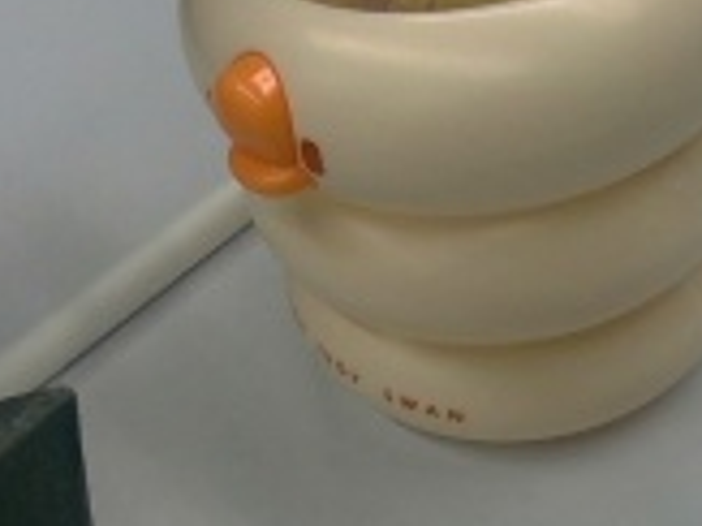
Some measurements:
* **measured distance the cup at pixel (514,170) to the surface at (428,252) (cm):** 2.4
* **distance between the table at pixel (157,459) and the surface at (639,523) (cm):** 10.6
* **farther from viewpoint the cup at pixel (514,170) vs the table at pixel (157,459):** table
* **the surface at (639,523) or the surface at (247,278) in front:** surface at (639,523)
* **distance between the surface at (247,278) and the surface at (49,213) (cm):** 7.2
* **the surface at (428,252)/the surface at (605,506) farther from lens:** surface at (605,506)
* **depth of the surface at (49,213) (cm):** 28.1
